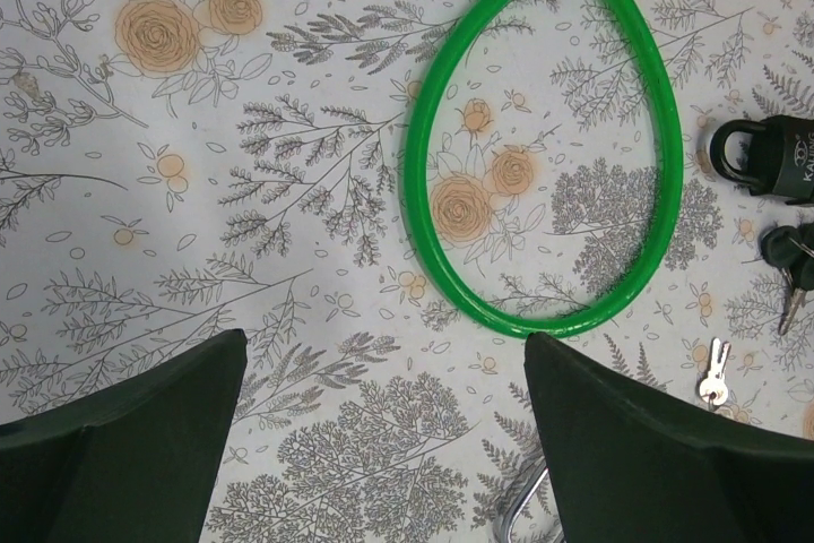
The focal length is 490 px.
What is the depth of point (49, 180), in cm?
23.2
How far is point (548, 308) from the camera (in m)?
0.299
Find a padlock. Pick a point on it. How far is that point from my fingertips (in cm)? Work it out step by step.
Where the fingertips would meet: pixel (385, 338), depth ≈ 14.9 cm
Padlock: pixel (797, 146), depth ≈ 31.1 cm
Forward = object depth − fingertip depth = 31.1 − 14.9 = 16.2 cm
Right of the fingertips ≈ 26.5 cm
Down from the fingertips ≈ -10.3 cm
Total distance = √(forward² + right² + down²) = √(16.2² + 26.5² + (-10.3)²) = 32.7 cm
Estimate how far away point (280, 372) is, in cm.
26.0
